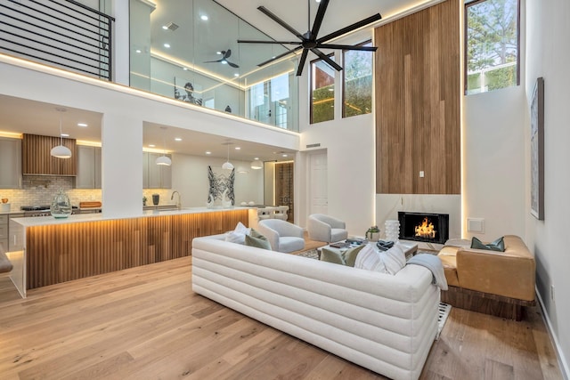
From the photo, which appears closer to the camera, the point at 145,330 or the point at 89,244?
the point at 145,330

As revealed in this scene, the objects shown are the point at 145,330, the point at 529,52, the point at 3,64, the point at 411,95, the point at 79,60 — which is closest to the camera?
the point at 145,330

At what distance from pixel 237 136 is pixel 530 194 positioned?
5.53 m

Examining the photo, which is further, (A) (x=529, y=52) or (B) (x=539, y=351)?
(A) (x=529, y=52)

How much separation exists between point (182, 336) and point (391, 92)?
6322 millimetres

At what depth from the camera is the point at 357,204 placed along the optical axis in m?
7.06

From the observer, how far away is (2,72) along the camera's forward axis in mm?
3369

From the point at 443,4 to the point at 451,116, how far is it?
2.37 meters

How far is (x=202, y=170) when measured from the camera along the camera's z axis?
30.6 feet

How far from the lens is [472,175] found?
5391 millimetres

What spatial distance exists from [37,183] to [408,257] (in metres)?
8.04

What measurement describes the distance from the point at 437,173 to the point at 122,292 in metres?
6.04

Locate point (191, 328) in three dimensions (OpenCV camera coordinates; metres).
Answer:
(-0.91, 1.35, 2.63)

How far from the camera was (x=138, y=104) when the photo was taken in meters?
4.70

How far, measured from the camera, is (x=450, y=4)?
5605mm

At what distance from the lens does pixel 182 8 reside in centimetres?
634

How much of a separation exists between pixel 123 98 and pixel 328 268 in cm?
439

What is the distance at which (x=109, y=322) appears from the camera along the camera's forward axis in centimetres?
278

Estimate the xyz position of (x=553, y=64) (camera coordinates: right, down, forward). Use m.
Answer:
(2.48, -1.16, 2.50)

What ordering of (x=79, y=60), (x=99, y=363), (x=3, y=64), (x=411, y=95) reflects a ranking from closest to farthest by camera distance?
(x=99, y=363) → (x=3, y=64) → (x=79, y=60) → (x=411, y=95)

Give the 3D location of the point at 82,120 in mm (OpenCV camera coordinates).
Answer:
(-3537, -1213, 4723)

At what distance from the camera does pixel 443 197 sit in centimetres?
568
